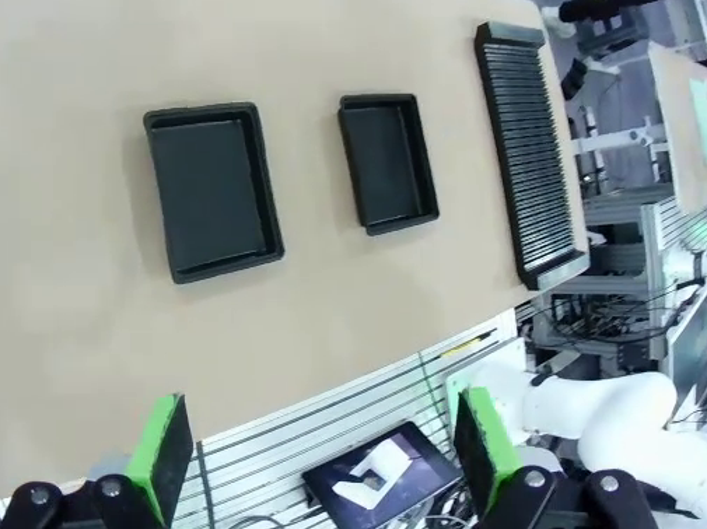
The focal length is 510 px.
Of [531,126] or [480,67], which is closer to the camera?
[480,67]

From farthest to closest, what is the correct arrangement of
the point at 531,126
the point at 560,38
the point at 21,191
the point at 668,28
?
1. the point at 668,28
2. the point at 560,38
3. the point at 531,126
4. the point at 21,191

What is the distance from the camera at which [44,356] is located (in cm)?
46.1

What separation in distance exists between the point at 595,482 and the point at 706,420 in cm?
227.6

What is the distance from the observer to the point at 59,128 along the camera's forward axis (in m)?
0.47

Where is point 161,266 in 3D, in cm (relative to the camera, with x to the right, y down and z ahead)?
(-21.4, 0.3, 53.8)

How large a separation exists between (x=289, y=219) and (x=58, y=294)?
0.963 ft

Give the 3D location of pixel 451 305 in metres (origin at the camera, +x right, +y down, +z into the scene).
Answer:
(0.156, 0.066, 0.793)

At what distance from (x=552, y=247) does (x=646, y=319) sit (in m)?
1.78

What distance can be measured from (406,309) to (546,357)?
6.034 feet

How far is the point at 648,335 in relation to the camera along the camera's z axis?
1.71 meters

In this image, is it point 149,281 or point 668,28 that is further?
point 668,28

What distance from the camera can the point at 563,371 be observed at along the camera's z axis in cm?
246.4

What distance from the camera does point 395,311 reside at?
2.388 feet

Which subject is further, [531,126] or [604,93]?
[604,93]

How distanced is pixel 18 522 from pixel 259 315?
51.9 centimetres

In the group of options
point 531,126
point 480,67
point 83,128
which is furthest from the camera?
point 531,126

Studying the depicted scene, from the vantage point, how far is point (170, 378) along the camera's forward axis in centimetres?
54.3

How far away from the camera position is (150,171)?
528 millimetres

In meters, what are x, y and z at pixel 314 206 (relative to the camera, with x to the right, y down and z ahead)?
(-0.050, -0.075, 0.650)

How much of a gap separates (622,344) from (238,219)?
1757mm

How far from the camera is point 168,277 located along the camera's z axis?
1.779 ft

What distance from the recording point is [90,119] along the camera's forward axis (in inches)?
19.11
